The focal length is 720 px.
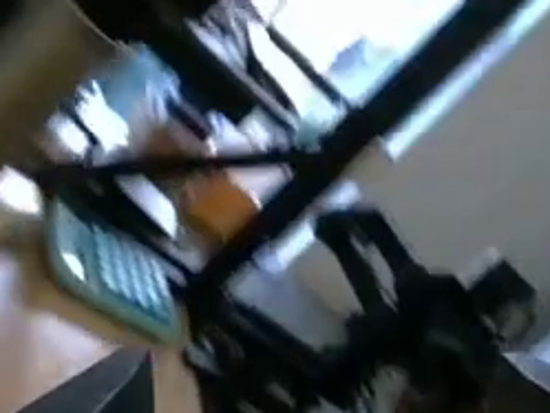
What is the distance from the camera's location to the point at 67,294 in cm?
66.1

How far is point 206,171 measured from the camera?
80.1cm

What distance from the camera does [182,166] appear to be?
80.2 cm

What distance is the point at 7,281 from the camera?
1.980 feet

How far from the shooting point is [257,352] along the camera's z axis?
909mm

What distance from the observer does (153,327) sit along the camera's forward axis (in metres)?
0.722

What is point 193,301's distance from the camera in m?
0.852

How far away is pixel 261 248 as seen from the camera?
0.809m

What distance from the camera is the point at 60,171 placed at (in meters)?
0.767

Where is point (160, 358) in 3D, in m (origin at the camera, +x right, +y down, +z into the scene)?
(-0.115, 0.152, 0.702)

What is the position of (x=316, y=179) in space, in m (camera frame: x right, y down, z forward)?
(0.043, -0.027, 0.767)

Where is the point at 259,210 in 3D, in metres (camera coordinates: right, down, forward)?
(-0.018, 0.006, 0.804)
